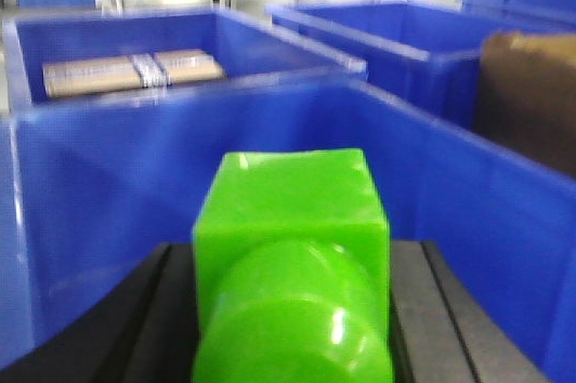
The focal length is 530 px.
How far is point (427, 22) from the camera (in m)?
1.031
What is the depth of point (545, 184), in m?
0.345
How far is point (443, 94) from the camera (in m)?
0.643
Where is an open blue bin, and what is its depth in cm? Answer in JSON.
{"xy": [94, 171], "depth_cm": 45.8}
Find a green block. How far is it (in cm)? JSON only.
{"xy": [290, 215], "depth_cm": 9.0}
